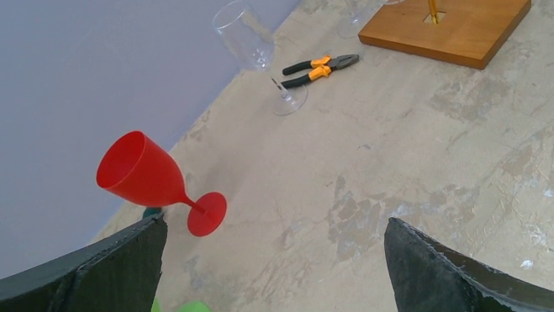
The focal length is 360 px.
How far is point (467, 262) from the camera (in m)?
0.10
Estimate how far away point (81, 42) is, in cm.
55.0
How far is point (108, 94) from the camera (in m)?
0.60
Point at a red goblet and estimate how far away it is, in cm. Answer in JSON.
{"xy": [139, 173], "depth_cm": 42.1}
